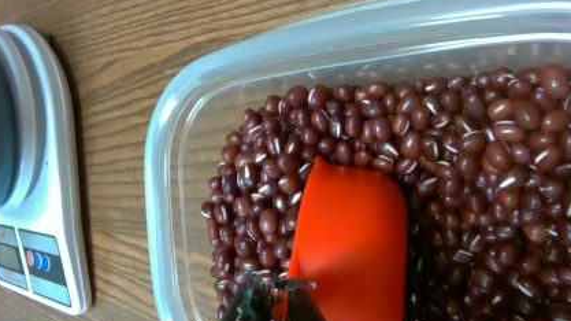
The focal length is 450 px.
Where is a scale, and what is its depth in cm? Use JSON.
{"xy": [34, 238], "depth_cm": 33.9}
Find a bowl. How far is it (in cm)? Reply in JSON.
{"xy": [445, 32], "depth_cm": 9.7}
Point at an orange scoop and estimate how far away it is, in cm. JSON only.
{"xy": [351, 235], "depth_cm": 12.0}
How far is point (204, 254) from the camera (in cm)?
16.4
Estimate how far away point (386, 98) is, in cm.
13.7
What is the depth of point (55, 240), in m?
0.32
